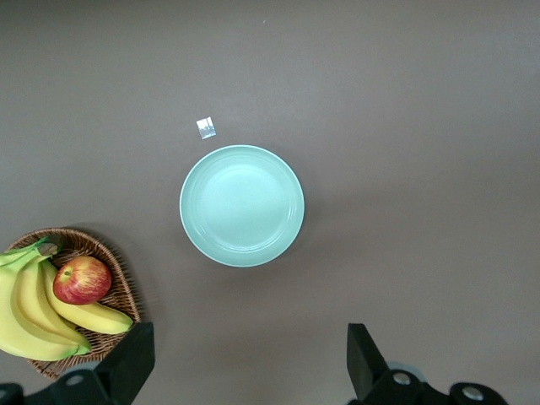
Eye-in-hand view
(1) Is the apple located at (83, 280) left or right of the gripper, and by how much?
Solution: About 27 centimeters left, I think.
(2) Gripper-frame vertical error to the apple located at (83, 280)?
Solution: Move the gripper 8 centimeters down.
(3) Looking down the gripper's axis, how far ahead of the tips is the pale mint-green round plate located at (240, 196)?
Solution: 38 centimeters forward.
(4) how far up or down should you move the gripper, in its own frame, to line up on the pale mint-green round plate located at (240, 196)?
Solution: It's 5 centimeters up in the gripper's frame.
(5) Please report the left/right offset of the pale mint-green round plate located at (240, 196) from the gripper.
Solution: It comes to 4 centimeters left.
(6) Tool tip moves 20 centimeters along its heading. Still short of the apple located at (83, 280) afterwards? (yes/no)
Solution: Yes.
